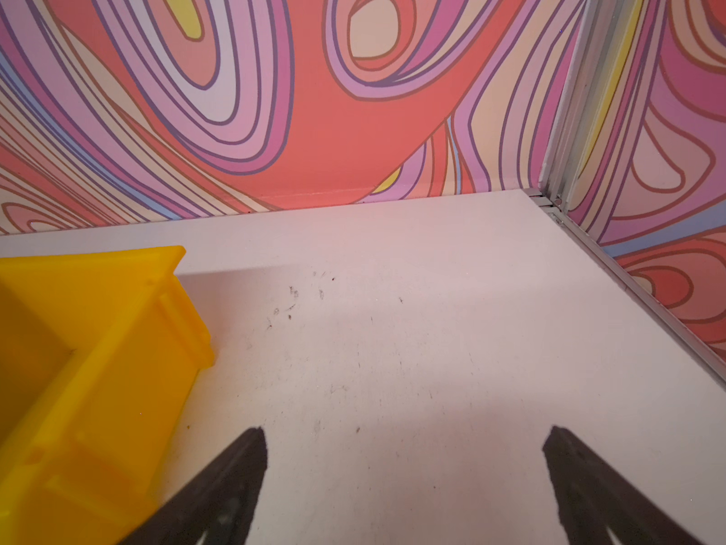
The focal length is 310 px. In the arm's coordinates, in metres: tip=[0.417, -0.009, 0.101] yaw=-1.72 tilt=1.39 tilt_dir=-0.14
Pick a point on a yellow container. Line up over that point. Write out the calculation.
Yellow container: pixel (118, 383)
Spot straight below the gripper: (403, 541)
Gap right in the image ≈ -0.131 m
Gap up in the image ≈ 0.040 m
Image right, in the arm's axes = (cos(yaw), sin(yaw)) = (cos(-1.72), sin(-1.72)) = (-0.149, -0.989)
Image up, in the arm's axes = (-sin(yaw), cos(yaw)) = (0.989, -0.149)
Move = gap right × image right + gap up × image up = -0.131 × (-0.149, -0.989) + 0.040 × (0.989, -0.149) = (0.059, 0.124) m
Goal = tip + move = (0.417, -0.009) + (0.059, 0.124) = (0.476, 0.115) m
Distance to move = √(0.059² + 0.124²) = 0.137 m
Lined up before the move (within 0.02 m)? 0.137 ≥ 0.02, so no
